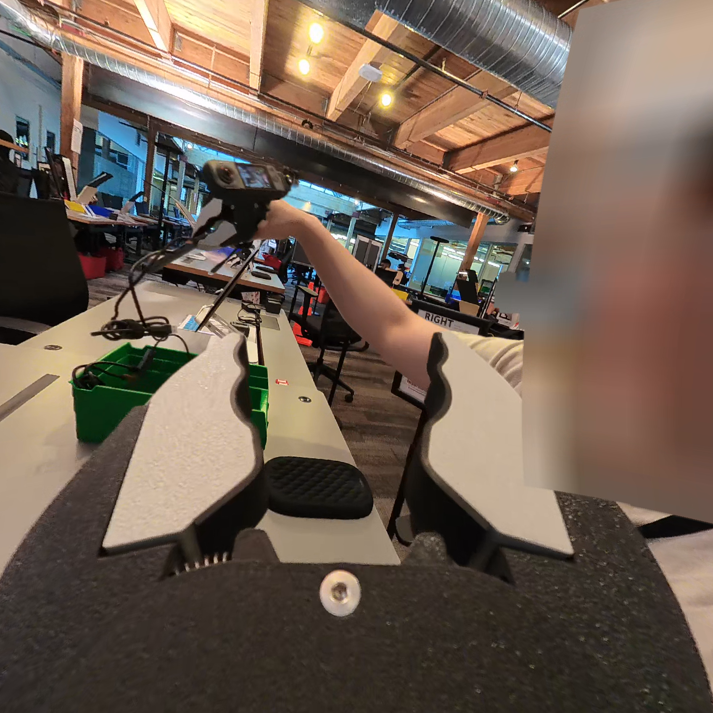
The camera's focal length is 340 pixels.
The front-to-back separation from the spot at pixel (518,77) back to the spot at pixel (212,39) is 222 cm.
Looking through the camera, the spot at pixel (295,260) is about 307 cm away.
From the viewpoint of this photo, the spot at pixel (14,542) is 34 cm away.
